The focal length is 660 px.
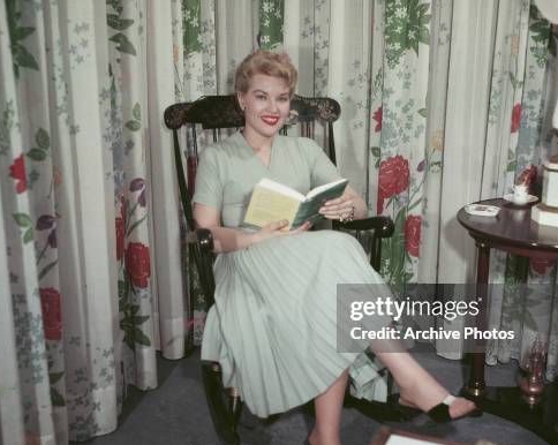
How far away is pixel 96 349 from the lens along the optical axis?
199cm

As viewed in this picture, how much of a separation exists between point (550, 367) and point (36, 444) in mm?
1769

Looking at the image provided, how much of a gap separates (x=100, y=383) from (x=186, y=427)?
1.02 ft

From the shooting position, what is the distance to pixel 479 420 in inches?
84.2

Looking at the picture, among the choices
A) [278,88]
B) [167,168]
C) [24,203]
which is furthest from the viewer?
[167,168]

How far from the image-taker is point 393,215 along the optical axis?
2.52 metres

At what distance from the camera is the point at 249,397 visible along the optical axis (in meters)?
1.79

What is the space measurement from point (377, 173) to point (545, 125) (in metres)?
0.61

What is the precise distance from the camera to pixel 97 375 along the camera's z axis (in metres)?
2.00

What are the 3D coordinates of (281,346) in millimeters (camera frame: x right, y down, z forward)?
(8, 329, 1755)

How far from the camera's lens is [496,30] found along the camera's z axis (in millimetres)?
2294

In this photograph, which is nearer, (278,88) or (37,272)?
(37,272)

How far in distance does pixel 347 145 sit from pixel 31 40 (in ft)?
4.19

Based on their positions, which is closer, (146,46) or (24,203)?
(24,203)

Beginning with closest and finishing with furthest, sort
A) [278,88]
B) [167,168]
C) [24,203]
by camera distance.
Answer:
[24,203], [278,88], [167,168]

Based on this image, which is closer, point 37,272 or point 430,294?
point 37,272

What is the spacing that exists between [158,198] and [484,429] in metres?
1.36

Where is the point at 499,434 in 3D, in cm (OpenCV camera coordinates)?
(68, 66, 206)

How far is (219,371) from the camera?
1886 mm

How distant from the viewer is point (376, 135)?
97.9 inches

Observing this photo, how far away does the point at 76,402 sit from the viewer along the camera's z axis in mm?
1981

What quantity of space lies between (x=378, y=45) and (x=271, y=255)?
39.6 inches

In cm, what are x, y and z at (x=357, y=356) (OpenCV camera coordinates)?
(22, 38, 187)
